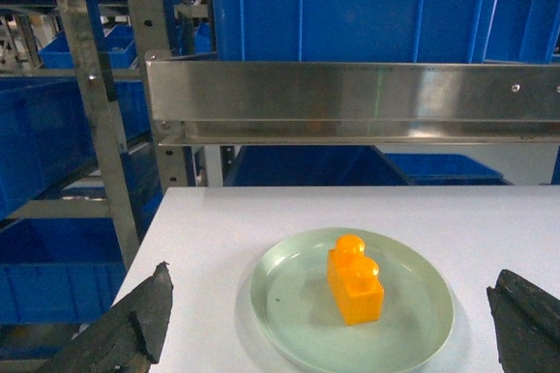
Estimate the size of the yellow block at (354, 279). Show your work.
True size ≈ 7.7 cm
Opposite edges: (345, 235), (363, 322)
Size in the image = √((363 - 345)² + (322 - 235)²) = 89 px
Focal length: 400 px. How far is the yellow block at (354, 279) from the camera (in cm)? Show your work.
Distance = focal length · true size / size in the image = 400 · 7.7 / 89 = 34.6 cm
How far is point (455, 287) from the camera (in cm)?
39.2
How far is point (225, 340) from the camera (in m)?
0.33
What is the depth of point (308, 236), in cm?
43.2
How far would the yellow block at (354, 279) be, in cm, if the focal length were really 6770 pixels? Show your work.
Distance = focal length · true size / size in the image = 6770 · 7.7 / 89 = 585.7 cm
